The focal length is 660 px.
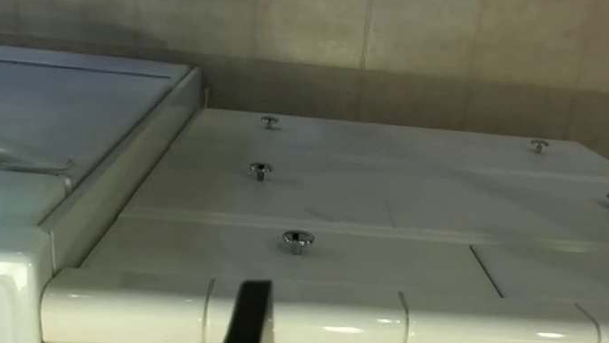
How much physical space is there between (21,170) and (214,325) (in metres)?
0.245

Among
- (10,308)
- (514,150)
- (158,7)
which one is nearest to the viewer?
(10,308)

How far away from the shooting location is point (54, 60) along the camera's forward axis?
3.548 feet

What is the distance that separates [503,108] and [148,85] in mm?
771

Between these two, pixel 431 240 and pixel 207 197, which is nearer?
pixel 431 240

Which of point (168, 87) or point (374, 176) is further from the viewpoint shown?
point (168, 87)

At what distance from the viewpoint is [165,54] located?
1.366 metres

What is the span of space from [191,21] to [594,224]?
2.919ft

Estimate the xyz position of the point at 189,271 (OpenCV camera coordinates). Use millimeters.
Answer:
(-95, 83, 544)

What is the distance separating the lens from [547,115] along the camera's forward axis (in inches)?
55.53

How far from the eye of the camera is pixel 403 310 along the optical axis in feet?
1.667

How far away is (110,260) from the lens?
55.2 cm

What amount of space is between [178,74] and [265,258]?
0.558 meters

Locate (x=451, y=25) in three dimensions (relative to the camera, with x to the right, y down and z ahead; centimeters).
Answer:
(30.2, -29.7, 136.6)

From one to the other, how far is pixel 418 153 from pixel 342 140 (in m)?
0.125

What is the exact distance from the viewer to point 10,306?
48.9 cm

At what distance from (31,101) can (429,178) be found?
519mm

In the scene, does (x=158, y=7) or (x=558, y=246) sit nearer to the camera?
(x=558, y=246)

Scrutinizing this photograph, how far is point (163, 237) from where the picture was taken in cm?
61.1

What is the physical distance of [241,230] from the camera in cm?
64.7

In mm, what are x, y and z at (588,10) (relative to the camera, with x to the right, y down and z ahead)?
(585, -330, 1363)

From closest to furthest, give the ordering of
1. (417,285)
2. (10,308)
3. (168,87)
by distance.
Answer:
(10,308)
(417,285)
(168,87)

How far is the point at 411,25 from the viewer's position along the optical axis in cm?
136.5
